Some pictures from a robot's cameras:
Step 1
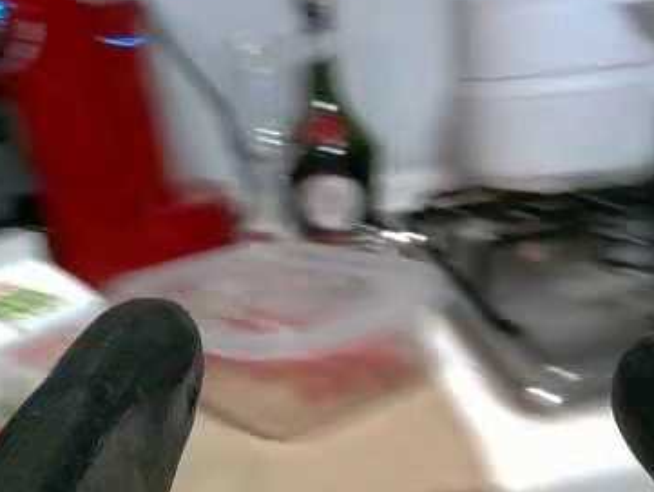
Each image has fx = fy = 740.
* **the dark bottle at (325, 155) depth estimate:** 0.68 m
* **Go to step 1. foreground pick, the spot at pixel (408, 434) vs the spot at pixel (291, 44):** the spot at pixel (408, 434)
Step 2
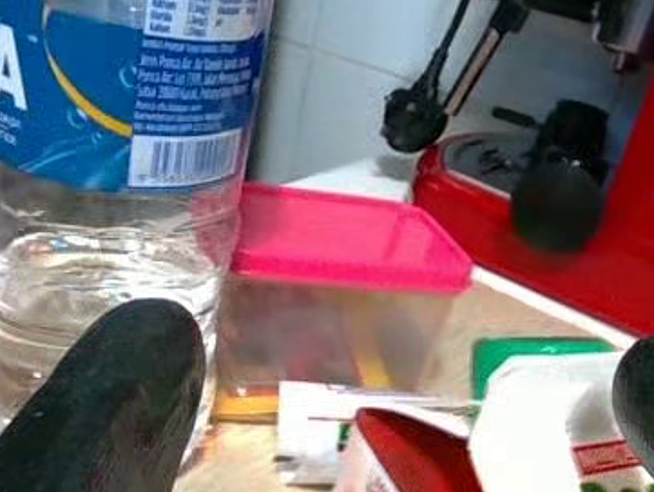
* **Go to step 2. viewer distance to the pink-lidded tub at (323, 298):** 0.22 m
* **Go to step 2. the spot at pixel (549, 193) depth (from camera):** 0.37 m
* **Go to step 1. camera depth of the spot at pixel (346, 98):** 0.77 m
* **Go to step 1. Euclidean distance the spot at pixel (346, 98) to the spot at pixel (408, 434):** 0.51 m
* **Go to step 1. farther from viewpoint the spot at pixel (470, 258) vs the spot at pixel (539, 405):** the spot at pixel (470, 258)
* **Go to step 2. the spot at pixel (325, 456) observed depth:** 0.20 m
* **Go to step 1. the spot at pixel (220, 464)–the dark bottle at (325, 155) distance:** 0.40 m
